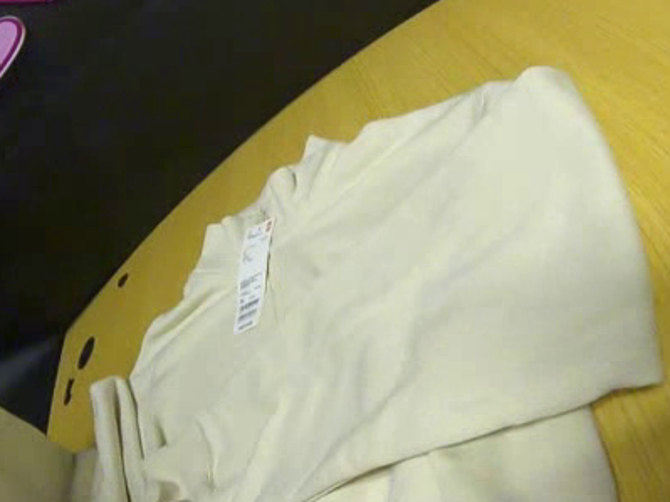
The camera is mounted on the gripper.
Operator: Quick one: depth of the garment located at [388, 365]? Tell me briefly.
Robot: Maybe 27.7 cm.
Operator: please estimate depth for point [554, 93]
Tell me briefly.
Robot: The camera is 30.6 cm from point [554, 93].
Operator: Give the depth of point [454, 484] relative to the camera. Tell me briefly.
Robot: Somewhere near 20.3 cm.
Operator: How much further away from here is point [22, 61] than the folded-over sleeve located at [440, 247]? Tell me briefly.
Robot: Close to 19.7 cm.
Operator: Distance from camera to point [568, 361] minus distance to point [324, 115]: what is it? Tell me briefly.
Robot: Roughly -38.9 cm.
